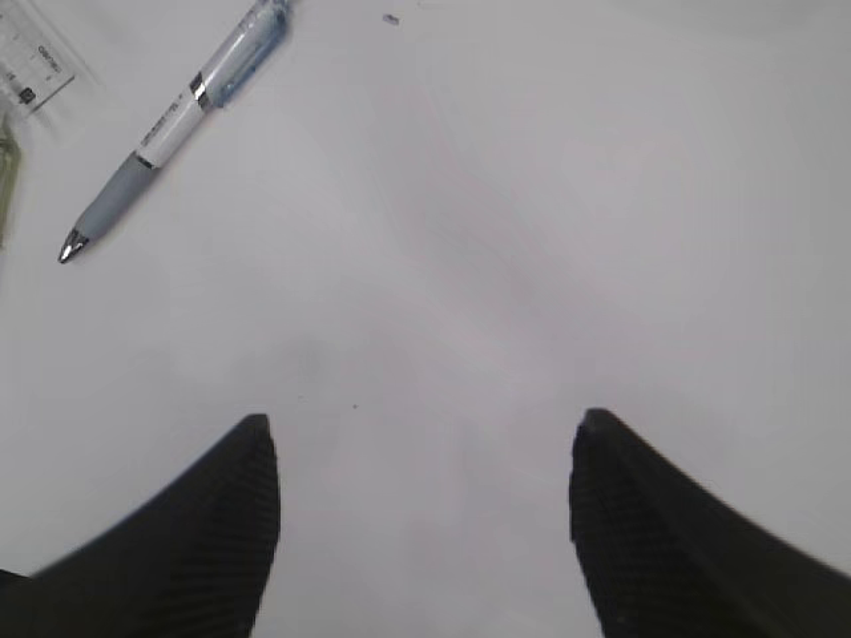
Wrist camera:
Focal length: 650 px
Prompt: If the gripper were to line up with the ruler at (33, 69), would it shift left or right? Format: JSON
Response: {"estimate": "left"}

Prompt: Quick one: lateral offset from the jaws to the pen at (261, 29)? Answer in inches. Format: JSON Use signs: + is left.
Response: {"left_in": 2.3}

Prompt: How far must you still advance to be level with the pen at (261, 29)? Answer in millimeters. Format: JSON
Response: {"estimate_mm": 178}

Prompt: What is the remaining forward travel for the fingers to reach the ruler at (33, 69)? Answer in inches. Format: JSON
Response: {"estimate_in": 7.1}

